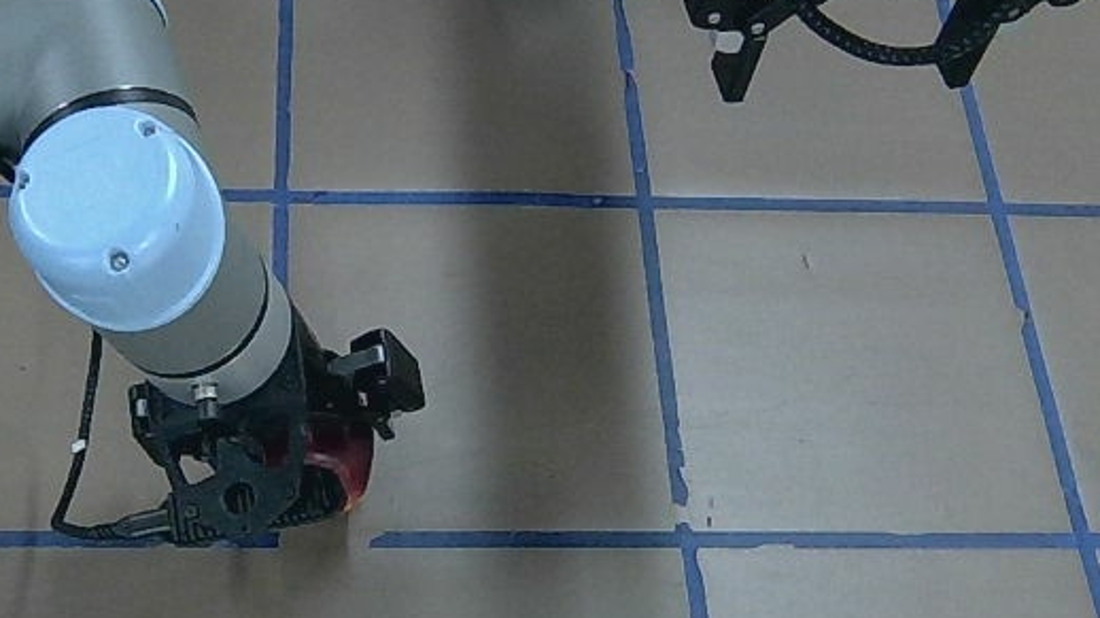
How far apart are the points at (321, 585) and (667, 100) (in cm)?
42.5
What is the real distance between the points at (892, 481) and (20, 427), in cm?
52.4
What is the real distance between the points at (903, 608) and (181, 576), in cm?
41.5
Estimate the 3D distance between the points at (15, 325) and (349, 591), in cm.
26.8
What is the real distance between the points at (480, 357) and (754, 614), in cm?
22.2
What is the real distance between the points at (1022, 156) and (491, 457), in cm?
43.9
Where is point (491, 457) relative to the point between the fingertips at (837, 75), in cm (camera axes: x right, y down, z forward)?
-11.6, 17.9, 30.6
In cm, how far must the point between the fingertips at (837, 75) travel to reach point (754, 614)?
37.3
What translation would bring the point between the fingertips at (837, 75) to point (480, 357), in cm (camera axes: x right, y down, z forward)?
-12.1, 12.0, 33.3
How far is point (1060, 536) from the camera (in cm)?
87.4
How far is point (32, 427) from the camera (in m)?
0.881
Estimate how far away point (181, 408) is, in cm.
67.4
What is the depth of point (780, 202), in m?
0.986
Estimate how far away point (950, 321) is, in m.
0.946
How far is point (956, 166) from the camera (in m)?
1.006
